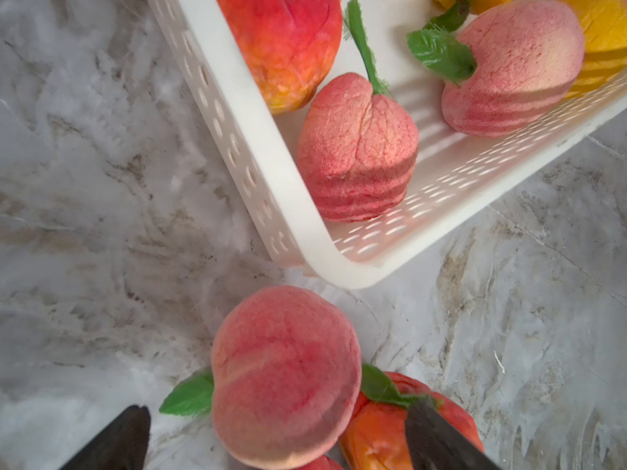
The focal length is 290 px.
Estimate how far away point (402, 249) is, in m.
0.093
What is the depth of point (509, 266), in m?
0.224
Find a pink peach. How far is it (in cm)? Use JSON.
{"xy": [284, 375], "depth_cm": 9.4}
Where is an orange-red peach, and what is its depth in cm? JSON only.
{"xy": [373, 450], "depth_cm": 12.5}
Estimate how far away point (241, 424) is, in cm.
9.8
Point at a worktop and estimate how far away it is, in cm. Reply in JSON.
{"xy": [28, 211], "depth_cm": 13.1}
